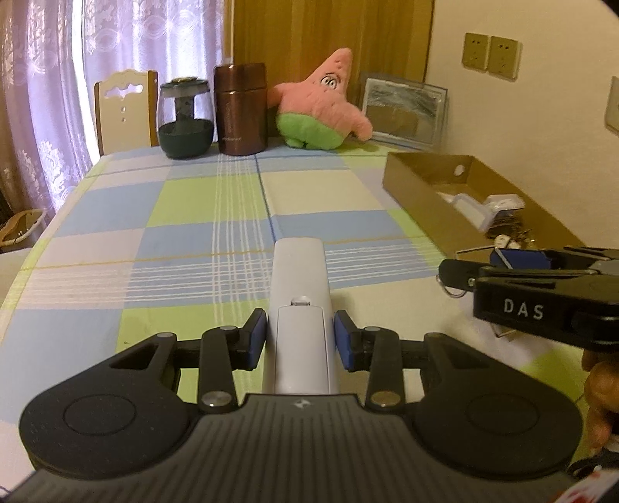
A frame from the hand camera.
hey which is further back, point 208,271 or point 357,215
point 357,215
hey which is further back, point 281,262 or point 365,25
point 365,25
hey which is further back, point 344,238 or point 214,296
point 344,238
